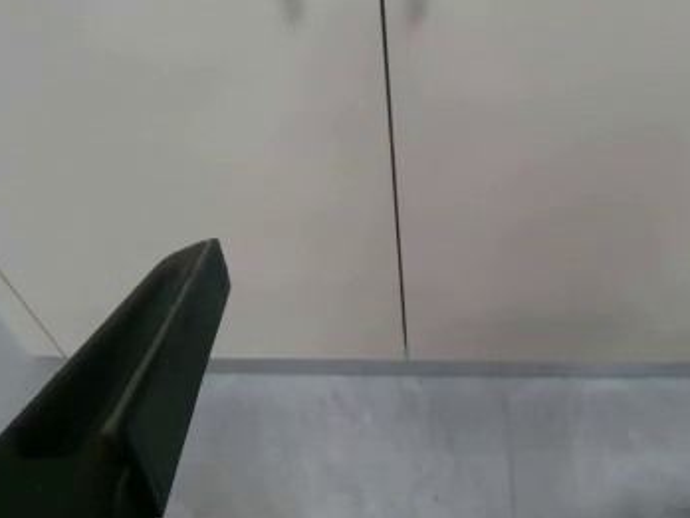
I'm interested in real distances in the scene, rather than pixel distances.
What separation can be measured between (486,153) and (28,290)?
48.5cm

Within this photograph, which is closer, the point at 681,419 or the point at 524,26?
the point at 524,26

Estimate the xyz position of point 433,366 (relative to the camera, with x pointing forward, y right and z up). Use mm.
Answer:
(813, 114, -135)

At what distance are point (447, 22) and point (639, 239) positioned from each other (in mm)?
264

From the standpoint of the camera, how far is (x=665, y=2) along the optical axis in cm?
39.2

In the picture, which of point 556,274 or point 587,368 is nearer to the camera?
point 556,274

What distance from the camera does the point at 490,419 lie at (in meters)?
0.774

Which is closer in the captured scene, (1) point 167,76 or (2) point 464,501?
(1) point 167,76

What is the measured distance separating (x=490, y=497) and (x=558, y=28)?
521 mm

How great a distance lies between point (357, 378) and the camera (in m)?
0.830

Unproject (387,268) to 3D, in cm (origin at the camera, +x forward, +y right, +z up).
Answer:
(59.9, 4.1, -0.9)

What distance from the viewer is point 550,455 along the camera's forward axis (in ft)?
2.421

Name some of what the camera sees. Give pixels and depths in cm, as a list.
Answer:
- cabinet doors [581,122]: 46.3 cm

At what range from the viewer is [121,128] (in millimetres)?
525

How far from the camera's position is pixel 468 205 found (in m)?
0.534

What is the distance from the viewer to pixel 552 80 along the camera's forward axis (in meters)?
0.441

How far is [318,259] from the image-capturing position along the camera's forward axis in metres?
0.601

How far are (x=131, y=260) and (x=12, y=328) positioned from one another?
21.0 centimetres
